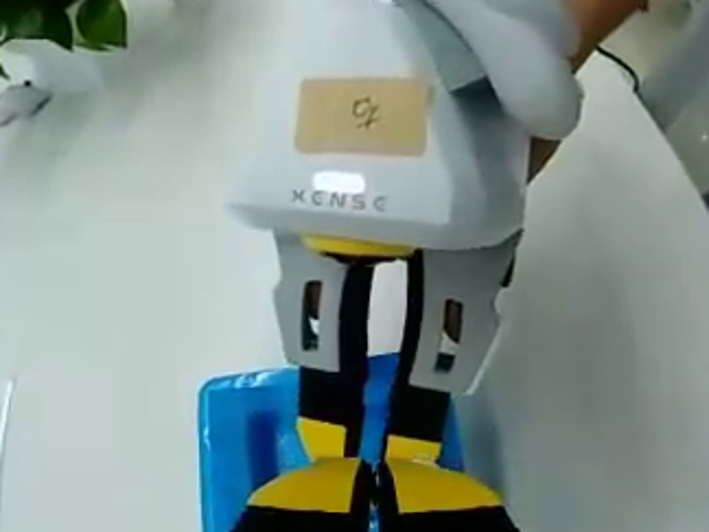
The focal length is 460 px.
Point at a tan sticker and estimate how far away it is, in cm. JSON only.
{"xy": [349, 117], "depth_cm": 8.7}
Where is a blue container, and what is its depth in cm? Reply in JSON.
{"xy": [252, 445], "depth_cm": 24.0}
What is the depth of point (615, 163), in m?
0.333
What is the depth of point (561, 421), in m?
0.233
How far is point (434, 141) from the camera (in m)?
0.084
